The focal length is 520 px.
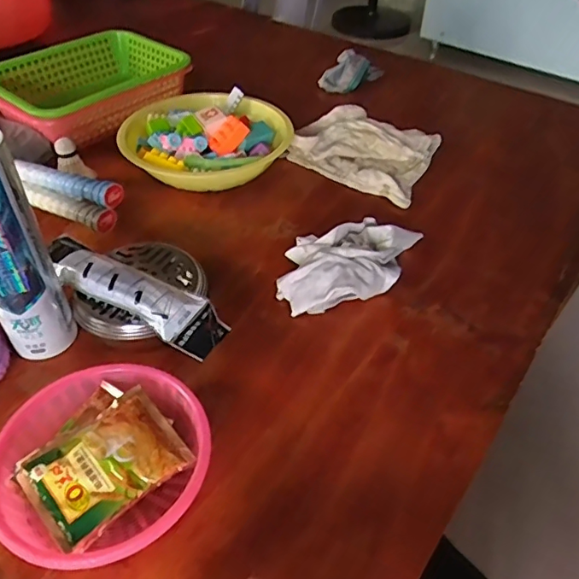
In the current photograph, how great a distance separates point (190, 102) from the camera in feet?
2.71

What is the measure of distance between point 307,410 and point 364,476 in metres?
0.08

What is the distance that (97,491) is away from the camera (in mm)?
397

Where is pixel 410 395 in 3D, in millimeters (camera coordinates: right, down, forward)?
(120, 105, 515)

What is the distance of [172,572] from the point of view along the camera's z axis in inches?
15.83

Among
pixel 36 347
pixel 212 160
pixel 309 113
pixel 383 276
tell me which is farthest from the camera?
pixel 309 113

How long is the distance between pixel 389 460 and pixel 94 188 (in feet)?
1.50

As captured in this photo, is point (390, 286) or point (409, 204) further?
point (409, 204)

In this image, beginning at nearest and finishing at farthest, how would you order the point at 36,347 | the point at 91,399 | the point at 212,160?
the point at 91,399
the point at 36,347
the point at 212,160

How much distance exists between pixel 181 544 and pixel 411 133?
27.46 inches

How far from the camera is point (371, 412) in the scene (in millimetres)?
495

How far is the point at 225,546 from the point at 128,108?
2.324ft

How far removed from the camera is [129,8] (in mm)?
1396

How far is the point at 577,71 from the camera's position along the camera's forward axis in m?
2.00

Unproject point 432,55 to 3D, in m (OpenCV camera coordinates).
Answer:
(0.666, -1.087, 2.420)

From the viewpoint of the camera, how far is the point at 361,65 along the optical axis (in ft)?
3.33

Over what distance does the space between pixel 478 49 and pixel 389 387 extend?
2.29 m

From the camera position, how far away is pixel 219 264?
680 millimetres

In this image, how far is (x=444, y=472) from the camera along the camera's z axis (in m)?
0.46

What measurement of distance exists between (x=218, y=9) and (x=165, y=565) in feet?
3.99

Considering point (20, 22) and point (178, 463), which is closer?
point (178, 463)

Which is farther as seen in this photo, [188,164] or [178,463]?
[188,164]

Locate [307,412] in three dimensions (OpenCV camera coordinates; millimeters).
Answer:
(18, 119, 504)
